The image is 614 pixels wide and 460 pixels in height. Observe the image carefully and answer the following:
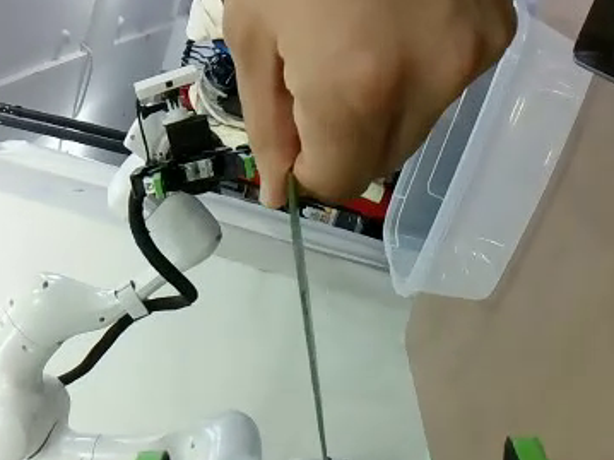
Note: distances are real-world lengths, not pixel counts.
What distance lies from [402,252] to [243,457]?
0.39 metres

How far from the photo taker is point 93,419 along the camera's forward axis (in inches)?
84.48

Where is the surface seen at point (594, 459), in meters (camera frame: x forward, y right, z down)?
(0.382, 0.204, 0.159)

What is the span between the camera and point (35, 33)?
10.157 feet

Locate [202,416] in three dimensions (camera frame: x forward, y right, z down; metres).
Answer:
(2.104, -0.375, 0.658)

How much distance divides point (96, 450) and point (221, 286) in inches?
43.68

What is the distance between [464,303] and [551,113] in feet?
0.88

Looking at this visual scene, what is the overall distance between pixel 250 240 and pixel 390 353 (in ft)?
1.97

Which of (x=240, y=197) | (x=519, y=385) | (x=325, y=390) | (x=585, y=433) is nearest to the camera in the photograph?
(x=585, y=433)

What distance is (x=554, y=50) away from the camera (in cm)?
52.7

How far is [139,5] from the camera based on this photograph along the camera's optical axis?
4873 millimetres

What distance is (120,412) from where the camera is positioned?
6.973ft

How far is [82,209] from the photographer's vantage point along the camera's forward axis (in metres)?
1.90

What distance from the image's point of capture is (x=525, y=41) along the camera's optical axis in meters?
0.51

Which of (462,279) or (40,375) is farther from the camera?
(40,375)

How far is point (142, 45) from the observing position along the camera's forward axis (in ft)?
17.46

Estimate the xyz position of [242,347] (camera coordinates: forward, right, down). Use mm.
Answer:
(1999, -216, 386)

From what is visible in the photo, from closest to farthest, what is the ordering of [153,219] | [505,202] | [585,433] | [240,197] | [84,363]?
[585,433]
[505,202]
[153,219]
[84,363]
[240,197]

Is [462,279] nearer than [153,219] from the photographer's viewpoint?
Yes

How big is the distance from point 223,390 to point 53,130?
3.638 ft

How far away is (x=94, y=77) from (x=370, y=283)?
10.377ft

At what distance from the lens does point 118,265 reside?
6.254 feet
